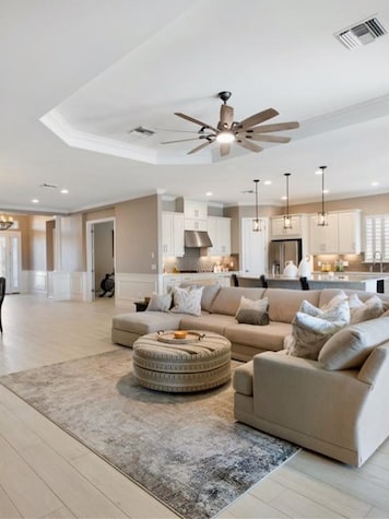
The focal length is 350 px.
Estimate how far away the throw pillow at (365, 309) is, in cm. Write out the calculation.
Edge pixels: (349, 321), (383, 304)
Actual size ≈ 33.9 cm
Size in the image = √((383 - 349)² + (321 - 304)²) = 38 px
Depth = focal length · actual size / size in the image = 350 · 33.9 / 38 = 312.2 cm
